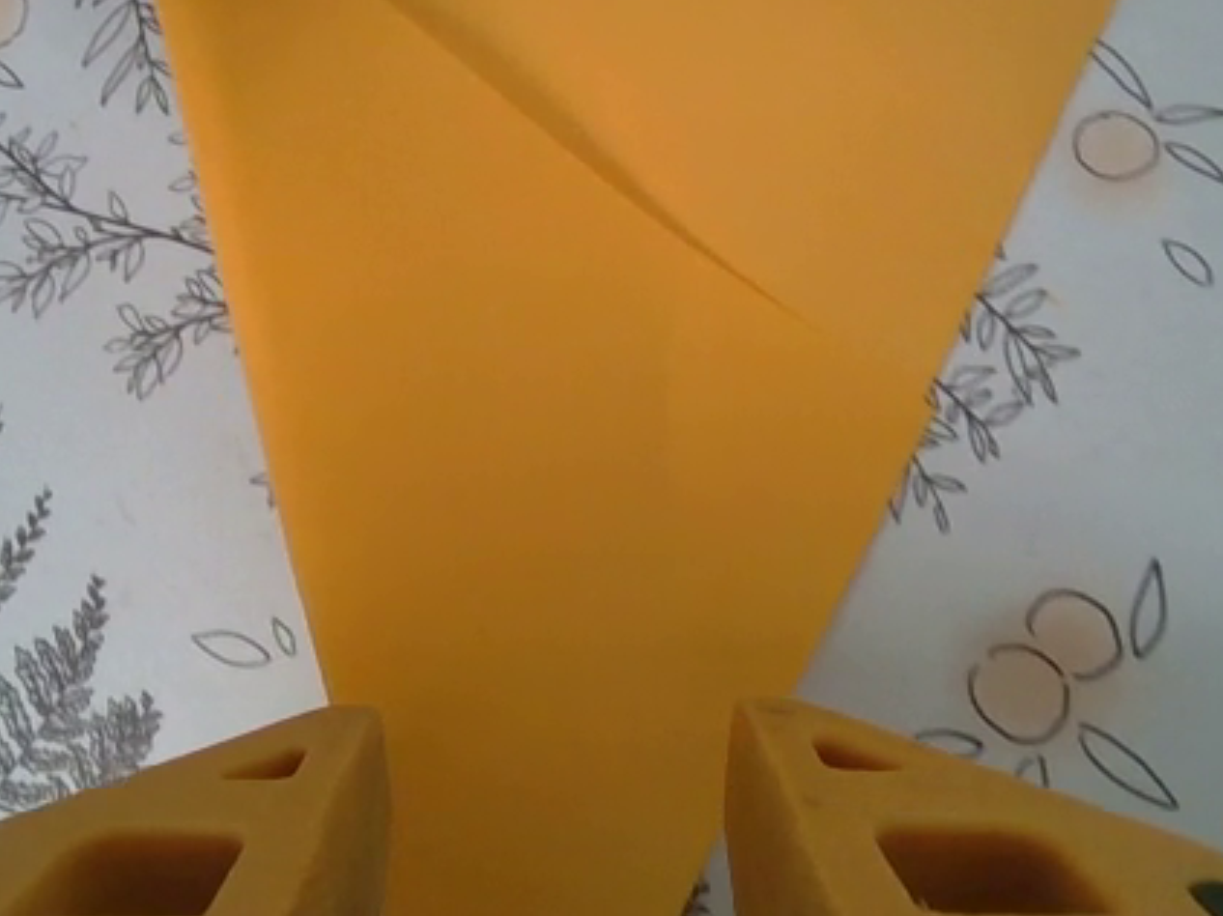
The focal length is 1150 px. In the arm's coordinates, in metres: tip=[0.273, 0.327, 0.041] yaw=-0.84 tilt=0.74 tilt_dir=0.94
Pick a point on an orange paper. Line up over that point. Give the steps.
Orange paper: at (615, 143)
Where the gripper would land: (598, 742)
Gap right in the image ~ 0.005 m
Gap up in the image ~ 0.060 m
Image right, in the arm's axes = (cos(yaw), sin(yaw)) = (cos(-0.84), sin(-0.84)) = (0.667, -0.745)
Image up, in the arm's axes = (-sin(yaw), cos(yaw)) = (0.745, 0.667)
Move = gap right * image right + gap up * image up = 0.005 * (0.667, -0.745) + 0.060 * (0.745, 0.667) = (0.048, 0.036) m
Goal = tip + move = (0.273, 0.327) + (0.048, 0.036) = (0.321, 0.363) m
Length of the move = sqrt(0.048**2 + 0.036**2) = 0.060 m
Lined up before the move (within 0.02 m)? 0.060 >= 0.02, so no
